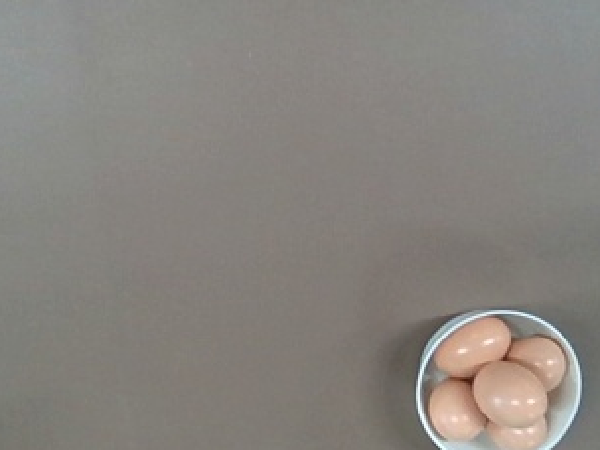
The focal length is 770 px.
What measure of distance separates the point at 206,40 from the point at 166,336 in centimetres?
22.2

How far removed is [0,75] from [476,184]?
1.168 ft

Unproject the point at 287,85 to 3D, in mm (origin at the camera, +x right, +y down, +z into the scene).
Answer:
(-10, -101, 552)

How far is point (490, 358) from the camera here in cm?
55.6

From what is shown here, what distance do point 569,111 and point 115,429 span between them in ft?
1.373

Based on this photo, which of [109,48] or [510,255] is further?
[510,255]

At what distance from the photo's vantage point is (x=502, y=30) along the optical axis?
55.3 cm

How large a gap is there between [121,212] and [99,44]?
4.82 inches

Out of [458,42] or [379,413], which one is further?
[379,413]

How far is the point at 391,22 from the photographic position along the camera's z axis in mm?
548

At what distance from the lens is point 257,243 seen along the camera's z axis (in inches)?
22.46

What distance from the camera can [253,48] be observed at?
0.546 m

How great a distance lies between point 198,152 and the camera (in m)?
0.557

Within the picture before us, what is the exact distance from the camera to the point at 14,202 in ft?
1.826

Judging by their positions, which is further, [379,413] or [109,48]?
[379,413]

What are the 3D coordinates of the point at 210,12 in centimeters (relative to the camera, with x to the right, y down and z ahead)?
(-6.5, -15.2, 54.1)

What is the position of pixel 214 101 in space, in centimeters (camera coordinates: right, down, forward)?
(-6.3, -9.0, 55.1)

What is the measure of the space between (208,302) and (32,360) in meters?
0.141

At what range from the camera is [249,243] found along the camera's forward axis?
1.871 ft

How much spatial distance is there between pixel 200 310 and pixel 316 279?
9.1cm

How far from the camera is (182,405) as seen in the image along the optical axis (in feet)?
1.931
